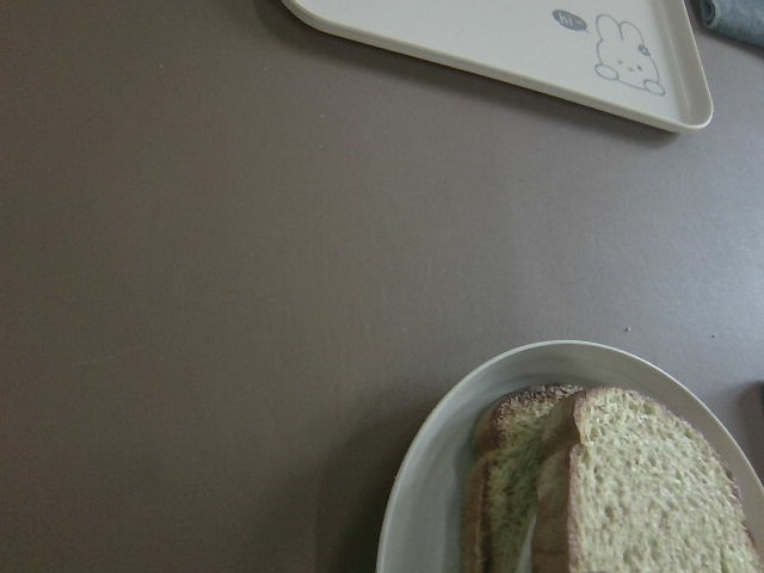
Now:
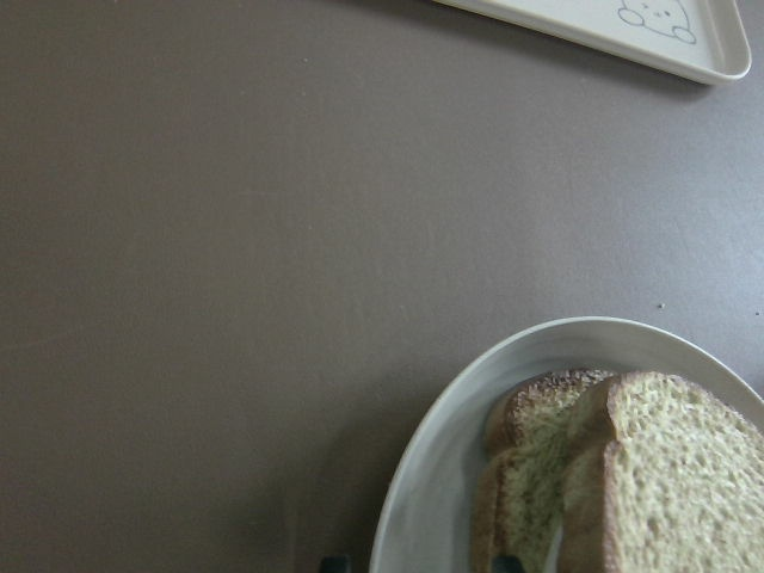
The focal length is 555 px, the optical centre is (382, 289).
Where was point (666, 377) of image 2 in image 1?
[625, 392]
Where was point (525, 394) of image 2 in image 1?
[508, 405]
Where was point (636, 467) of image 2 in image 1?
[597, 465]
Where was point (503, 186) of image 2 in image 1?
[491, 225]
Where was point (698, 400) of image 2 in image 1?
[652, 411]
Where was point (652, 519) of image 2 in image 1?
[608, 507]
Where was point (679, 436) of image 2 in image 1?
[634, 441]
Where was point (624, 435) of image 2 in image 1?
[587, 439]
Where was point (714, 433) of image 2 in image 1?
[665, 439]
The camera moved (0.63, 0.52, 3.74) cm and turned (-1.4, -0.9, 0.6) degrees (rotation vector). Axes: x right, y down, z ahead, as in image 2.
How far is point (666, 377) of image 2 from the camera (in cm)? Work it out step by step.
Same point in image 1: (625, 392)
Lens distortion: small
With the camera's turn undone = (625, 392) rotated by (1.4, 0.9, -0.6) degrees = (635, 376)
Shift in x = 635 - 666 = -31 px
Pixels from centre = 635 - 382 = 253 px
Depth = (focal length * move right - pixels from centre * move ahead) / shift = (555 * 0.63 - 253 * 3.74) / (-31) = (349.65 - 946.22) / (-31) = -596.57 / (-31) = 19.2 cm
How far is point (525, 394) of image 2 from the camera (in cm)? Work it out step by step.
Same point in image 1: (508, 405)
Lens distortion: small
With the camera's turn undone = (508, 405) rotated by (1.4, 0.9, -0.6) degrees = (518, 390)
Shift in x = 518 - 525 = -7 px, too small to triangulate
Depth ~ 19.7 cm
